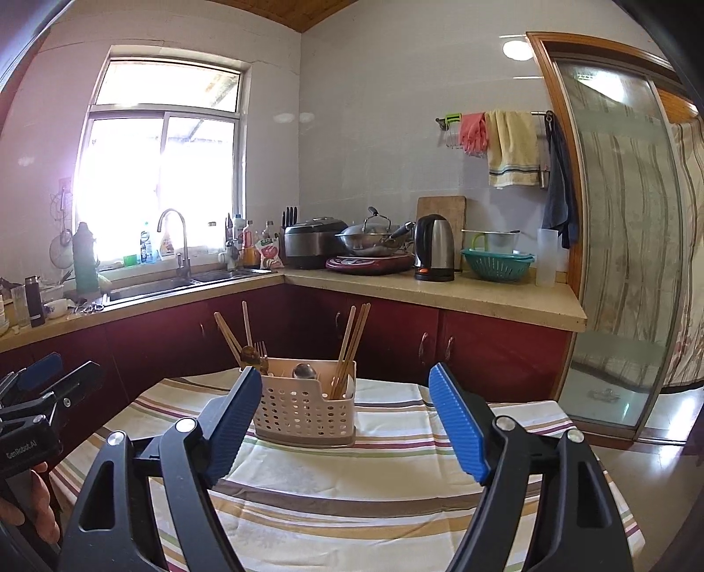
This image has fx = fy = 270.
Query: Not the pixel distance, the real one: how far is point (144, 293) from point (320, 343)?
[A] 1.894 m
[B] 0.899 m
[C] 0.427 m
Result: B
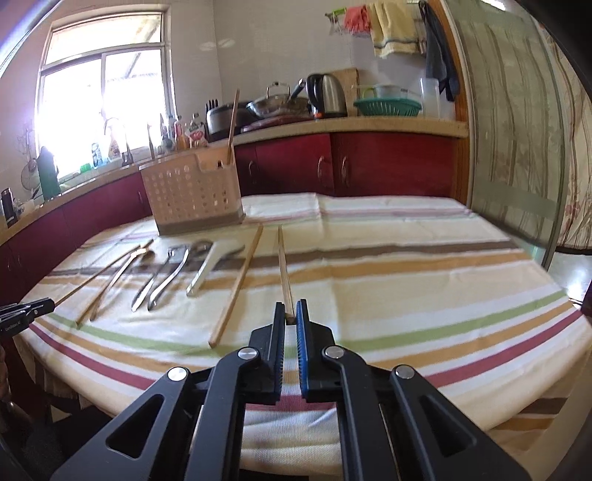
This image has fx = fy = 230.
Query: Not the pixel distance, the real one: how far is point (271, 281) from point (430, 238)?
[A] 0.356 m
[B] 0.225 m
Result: B
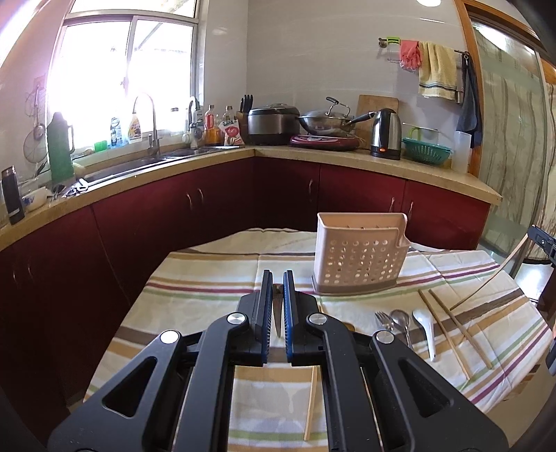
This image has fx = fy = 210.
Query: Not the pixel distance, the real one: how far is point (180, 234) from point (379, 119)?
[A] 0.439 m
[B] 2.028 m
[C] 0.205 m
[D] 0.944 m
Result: D
